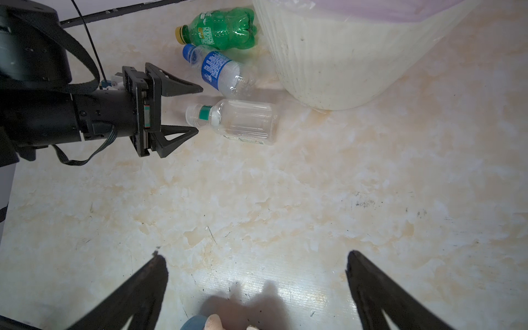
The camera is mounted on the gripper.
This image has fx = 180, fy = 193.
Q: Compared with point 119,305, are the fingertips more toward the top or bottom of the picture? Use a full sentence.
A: The fingertips are closer to the top edge than point 119,305.
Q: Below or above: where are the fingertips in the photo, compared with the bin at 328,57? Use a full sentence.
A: In the photo, the fingertips are below the bin at 328,57.
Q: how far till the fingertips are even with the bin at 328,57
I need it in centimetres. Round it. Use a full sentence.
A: For the fingertips to be even with the bin at 328,57, the arm must advance 13 centimetres.
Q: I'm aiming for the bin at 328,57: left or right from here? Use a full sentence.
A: From the hand's current position, the bin at 328,57 is to the right.
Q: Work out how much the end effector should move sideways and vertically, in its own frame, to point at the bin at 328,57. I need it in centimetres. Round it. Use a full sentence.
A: To line the gripper up with the bin at 328,57 in its own frame, it should move 7 centimetres to the right and 9 centimetres up.
